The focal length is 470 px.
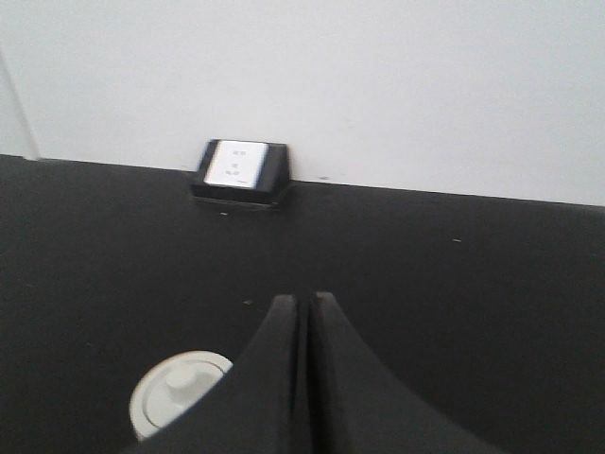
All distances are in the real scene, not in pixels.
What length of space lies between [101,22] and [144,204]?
0.310 metres

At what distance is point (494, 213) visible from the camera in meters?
0.672

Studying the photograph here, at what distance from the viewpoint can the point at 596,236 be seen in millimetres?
608

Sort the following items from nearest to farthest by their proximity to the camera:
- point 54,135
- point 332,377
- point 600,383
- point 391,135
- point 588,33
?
point 332,377, point 600,383, point 588,33, point 391,135, point 54,135

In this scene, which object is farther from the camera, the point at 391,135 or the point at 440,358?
the point at 391,135

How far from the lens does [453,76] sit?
2.103 ft

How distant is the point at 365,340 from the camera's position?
48.6 centimetres

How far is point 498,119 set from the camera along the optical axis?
65.3 cm

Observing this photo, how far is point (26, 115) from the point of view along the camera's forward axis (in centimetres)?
94.4

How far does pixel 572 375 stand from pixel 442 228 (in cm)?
25.8

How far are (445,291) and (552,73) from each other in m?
0.318

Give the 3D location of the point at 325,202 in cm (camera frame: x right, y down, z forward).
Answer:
(3.8, -1.4, 73.4)

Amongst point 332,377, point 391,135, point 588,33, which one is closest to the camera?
point 332,377

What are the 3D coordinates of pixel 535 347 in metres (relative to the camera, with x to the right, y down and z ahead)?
(0.230, 0.133, 0.462)

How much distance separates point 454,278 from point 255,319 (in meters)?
0.239

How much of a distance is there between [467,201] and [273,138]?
1.070ft

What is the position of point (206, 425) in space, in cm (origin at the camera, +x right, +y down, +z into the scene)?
(-1.3, 3.0, 6.5)

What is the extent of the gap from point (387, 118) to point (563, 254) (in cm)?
30.1

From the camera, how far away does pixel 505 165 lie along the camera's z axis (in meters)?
0.685

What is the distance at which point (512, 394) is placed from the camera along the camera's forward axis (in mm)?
418

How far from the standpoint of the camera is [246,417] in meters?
0.067

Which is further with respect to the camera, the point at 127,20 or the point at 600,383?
the point at 127,20

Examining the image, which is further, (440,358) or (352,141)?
(352,141)
